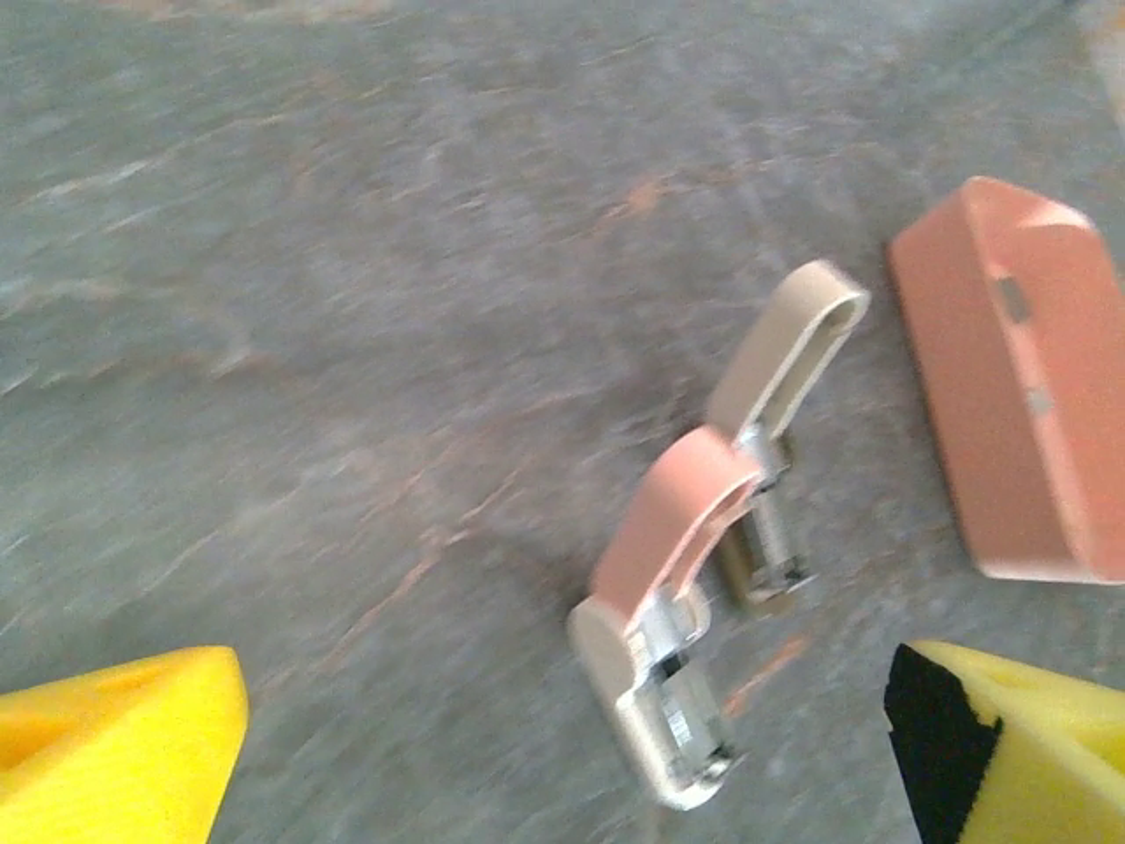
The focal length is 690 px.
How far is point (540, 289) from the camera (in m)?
0.221
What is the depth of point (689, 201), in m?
0.271
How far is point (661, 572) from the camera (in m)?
0.156
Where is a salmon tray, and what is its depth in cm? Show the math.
Pixel: (985, 440)
Endpoints: (981, 178), (1085, 583)
Span in the image = sqrt((1085 - 981)^2 + (583 - 178)^2) = 418 px
Actual span ≈ 17.8 cm
Distance = focal length * actual span / span in the image = 690 * 17.8 / 418 = 29.4 cm
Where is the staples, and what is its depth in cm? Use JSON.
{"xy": [1015, 296], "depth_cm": 38.0}
